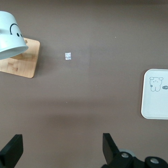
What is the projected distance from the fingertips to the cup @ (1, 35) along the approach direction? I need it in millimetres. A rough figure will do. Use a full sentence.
In the gripper's forward direction, the gap from the tips to the cup @ (1, 35) measures 141mm.
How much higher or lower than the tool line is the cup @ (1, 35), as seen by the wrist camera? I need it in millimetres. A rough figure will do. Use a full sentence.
In the end effector frame, the vertical misalignment between the approach axis and the cup @ (1, 35) is 159mm up.
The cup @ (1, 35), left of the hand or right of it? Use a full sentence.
To reach the cup @ (1, 35), the hand has to go left.
